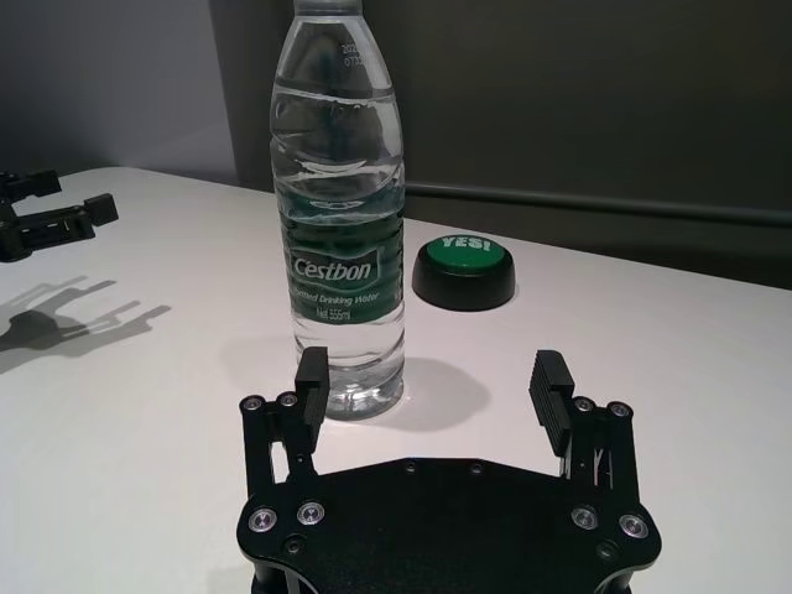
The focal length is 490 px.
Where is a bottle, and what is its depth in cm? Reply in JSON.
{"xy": [334, 116], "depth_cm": 20.6}
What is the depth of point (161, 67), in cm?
65.3
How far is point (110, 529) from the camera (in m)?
0.222
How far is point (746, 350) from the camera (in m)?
0.344
